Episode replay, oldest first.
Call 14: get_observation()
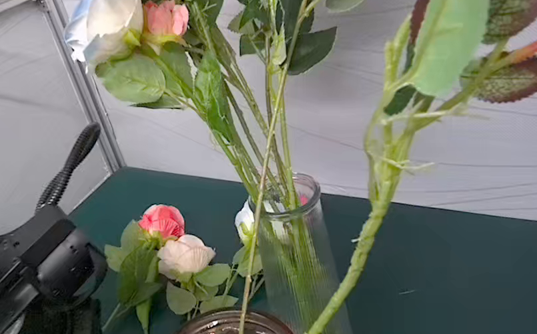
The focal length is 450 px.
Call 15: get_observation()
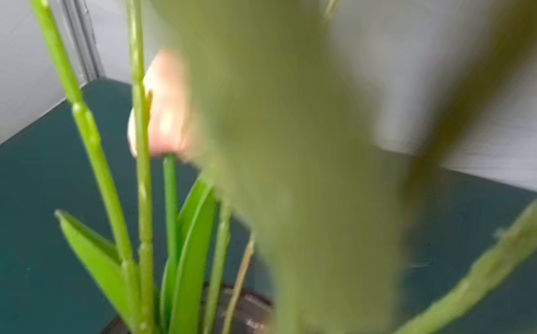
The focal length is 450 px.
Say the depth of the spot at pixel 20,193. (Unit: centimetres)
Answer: 62.7 cm
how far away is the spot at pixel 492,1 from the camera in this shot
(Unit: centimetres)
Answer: 52.3 cm
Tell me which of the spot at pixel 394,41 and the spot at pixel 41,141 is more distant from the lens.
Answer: the spot at pixel 41,141
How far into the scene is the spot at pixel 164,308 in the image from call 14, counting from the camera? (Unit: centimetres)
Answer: 61.4 cm
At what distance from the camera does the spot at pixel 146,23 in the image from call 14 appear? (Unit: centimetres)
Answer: 34.7 cm
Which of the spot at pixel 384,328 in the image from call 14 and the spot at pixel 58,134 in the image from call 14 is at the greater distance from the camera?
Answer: the spot at pixel 58,134 in the image from call 14
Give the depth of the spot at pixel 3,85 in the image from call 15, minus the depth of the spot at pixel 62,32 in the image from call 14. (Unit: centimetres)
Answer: -15.7 cm
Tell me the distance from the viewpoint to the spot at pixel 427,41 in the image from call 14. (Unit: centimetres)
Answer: 16.7 cm
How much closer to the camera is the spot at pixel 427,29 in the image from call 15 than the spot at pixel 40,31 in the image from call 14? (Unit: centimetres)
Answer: 27.3 cm
